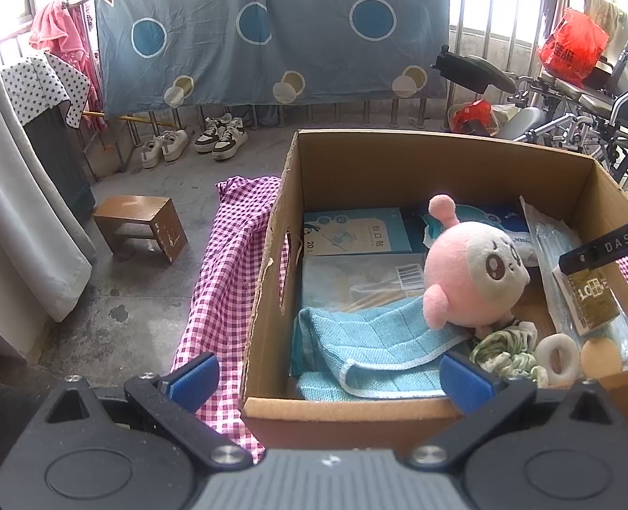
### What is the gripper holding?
Nothing

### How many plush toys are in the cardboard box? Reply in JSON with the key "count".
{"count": 1}

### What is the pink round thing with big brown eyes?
It is a plush toy.

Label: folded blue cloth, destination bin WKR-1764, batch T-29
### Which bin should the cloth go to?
Bin WKR-1764

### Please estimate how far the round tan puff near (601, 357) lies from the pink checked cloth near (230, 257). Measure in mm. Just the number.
372

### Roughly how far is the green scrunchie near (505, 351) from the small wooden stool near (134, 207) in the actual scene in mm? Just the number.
1125

